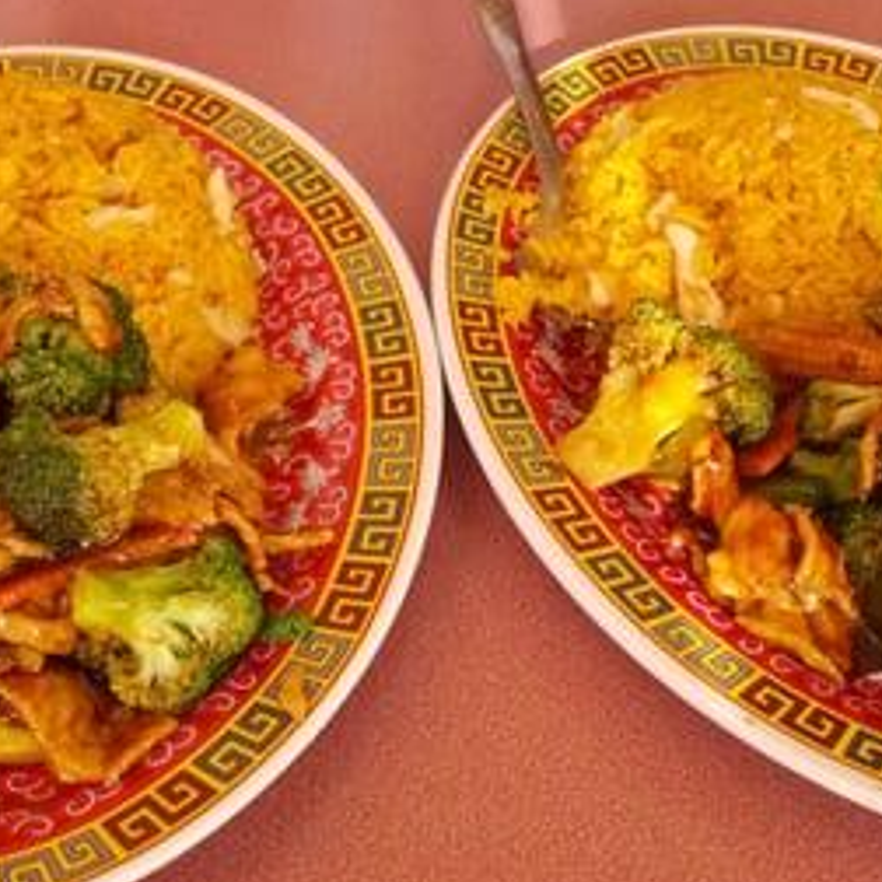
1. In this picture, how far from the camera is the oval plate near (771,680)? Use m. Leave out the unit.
0.617
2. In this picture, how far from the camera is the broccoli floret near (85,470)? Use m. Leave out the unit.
0.604
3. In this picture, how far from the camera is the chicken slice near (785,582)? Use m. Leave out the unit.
0.634
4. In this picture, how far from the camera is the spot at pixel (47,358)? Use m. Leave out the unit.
0.633
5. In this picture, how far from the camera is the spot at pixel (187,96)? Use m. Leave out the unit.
0.764
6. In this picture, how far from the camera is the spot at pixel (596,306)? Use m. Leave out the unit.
0.719
